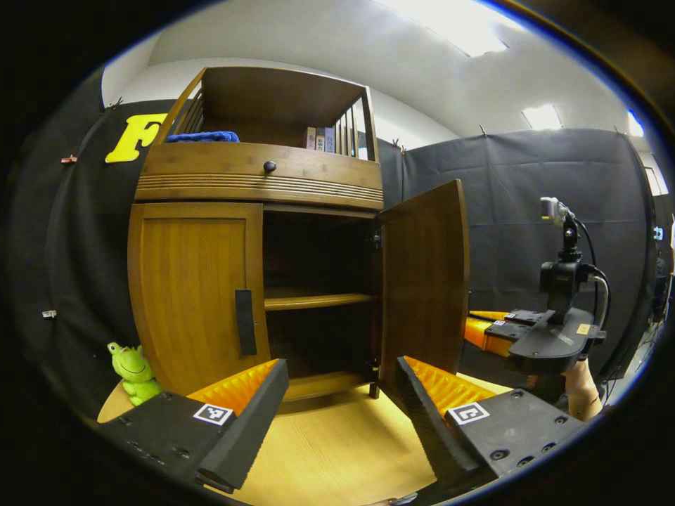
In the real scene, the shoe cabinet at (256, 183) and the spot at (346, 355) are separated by 692 mm, point to point.
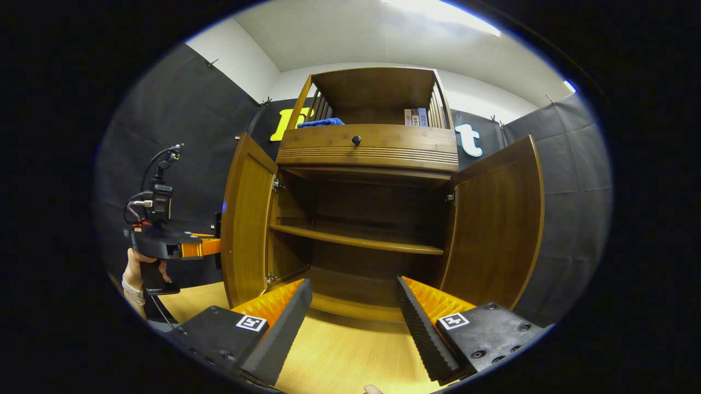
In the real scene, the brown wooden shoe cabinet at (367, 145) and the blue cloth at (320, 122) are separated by 247 mm, point to point.
